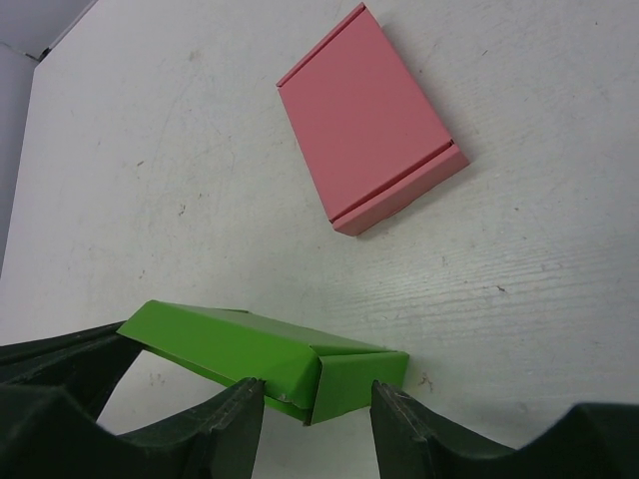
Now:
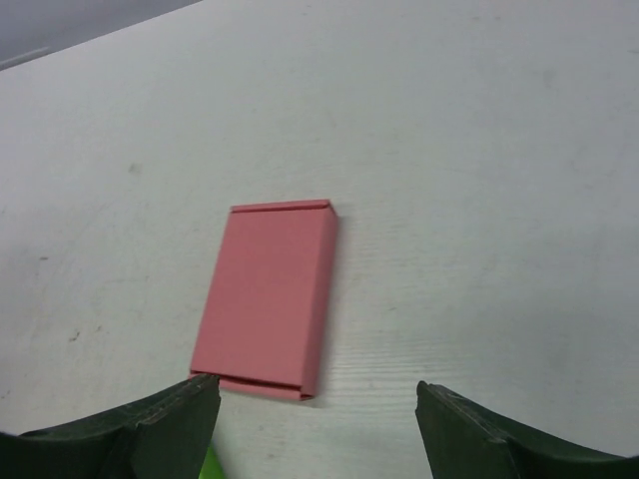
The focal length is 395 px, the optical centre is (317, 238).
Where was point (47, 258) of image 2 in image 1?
[143, 162]
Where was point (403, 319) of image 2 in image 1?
[500, 57]
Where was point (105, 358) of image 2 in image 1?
[212, 216]
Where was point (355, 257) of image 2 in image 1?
[431, 25]
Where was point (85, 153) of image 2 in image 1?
[148, 65]
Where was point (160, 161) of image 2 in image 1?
[214, 37]
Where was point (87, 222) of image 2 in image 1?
[166, 118]
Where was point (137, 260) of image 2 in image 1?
[217, 128]
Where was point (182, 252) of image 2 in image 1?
[256, 102]
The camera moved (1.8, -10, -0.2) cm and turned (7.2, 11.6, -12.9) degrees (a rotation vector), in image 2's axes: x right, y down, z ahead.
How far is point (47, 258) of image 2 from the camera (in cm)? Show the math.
Same point in image 1: (143, 162)
Lens distortion: small
With the camera's turn undone = (143, 162) rotated by (-7.2, -11.6, 12.9) degrees = (62, 157)
Shift in y = 157 - 258 = -101 px
Pixels from centre = 157 - 238 = -81 px
Depth = (focal length * move down - pixels from centre * move ahead) / shift = (395 * (-10) - (-81) * (-0.2)) / (-101) = (-3950 - 16.2) / (-101) = -3966.2 / (-101) = 39.3 cm
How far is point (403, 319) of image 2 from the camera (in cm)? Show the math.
Same point in image 1: (500, 57)
Lens distortion: small
With the camera's turn undone = (500, 57) rotated by (-7.2, -11.6, 12.9) degrees = (431, 156)
Shift in y = 156 - 319 = -163 px
Pixels from centre = 156 - 238 = -82 px
Depth = (focal length * move down - pixels from centre * move ahead) / shift = (395 * (-10) - (-82) * (-0.2)) / (-163) = (-3950 - 16.4) / (-163) = -3966.4 / (-163) = 24.3 cm
